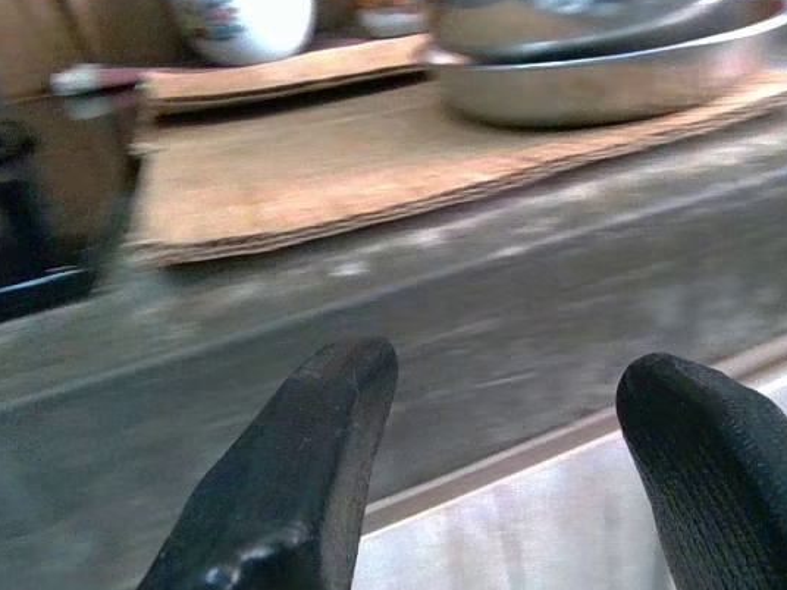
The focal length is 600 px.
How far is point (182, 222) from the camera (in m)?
0.191
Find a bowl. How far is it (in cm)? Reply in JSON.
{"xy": [674, 77], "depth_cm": 21.2}
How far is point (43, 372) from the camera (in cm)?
14.7
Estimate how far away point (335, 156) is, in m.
0.243
